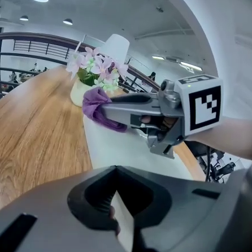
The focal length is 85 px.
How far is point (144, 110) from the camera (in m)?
0.12
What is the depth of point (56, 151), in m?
0.14
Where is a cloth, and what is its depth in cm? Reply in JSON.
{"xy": [97, 107], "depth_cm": 15.2}
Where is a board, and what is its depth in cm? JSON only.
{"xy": [116, 147], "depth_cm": 14.5}
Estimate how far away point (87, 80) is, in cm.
23.0
